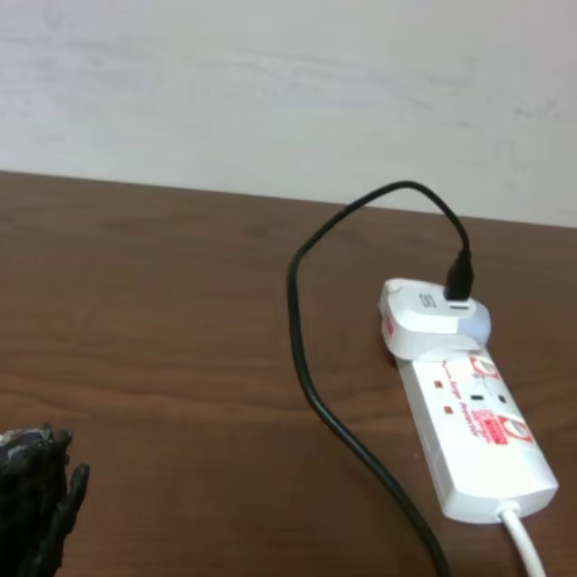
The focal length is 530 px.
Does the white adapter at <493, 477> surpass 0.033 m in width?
yes
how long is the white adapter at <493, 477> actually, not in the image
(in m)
0.162 m
